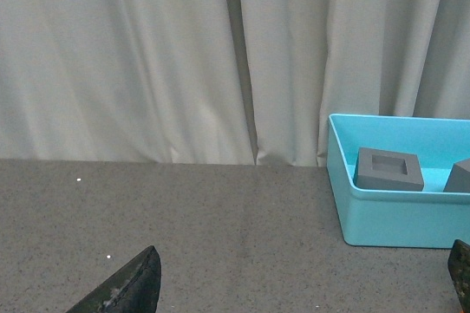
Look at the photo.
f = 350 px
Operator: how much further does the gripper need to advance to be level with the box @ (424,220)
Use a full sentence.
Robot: Along the tool axis, the box @ (424,220) sits beyond the tool tip by 295 millimeters.
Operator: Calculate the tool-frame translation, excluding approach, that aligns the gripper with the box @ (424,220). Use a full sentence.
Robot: To line the gripper up with the box @ (424,220) in its own frame, it should move 197 millimeters to the right and 194 millimeters down.
